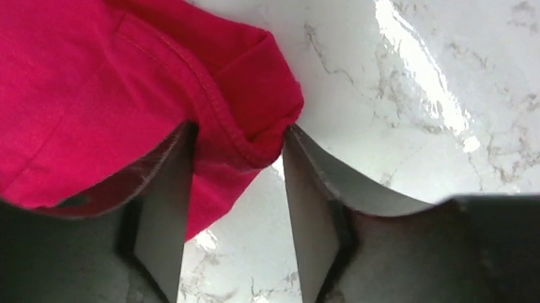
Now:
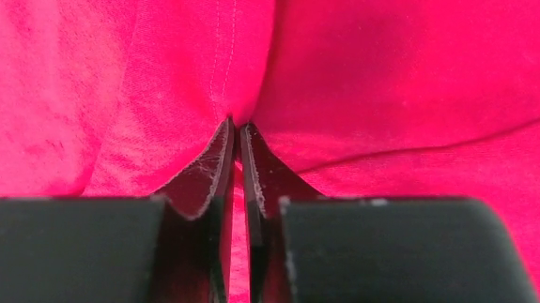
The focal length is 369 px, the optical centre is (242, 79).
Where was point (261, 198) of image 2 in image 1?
on the gripper
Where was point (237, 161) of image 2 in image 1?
on the gripper
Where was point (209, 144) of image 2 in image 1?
on the gripper
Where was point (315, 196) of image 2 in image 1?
on the gripper
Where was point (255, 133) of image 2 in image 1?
on the gripper
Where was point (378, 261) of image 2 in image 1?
on the gripper
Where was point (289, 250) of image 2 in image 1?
on the gripper
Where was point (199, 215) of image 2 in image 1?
on the gripper
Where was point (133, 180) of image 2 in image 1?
out of view
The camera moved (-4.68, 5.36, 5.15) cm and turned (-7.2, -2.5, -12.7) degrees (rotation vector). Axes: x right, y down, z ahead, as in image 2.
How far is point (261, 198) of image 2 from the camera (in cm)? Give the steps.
Same point in image 1: it moves with the camera, so can't triangulate
Depth ≈ 7.5 cm
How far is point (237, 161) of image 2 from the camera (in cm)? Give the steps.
Same point in image 1: it moves with the camera, so can't triangulate
Depth ≈ 10.1 cm
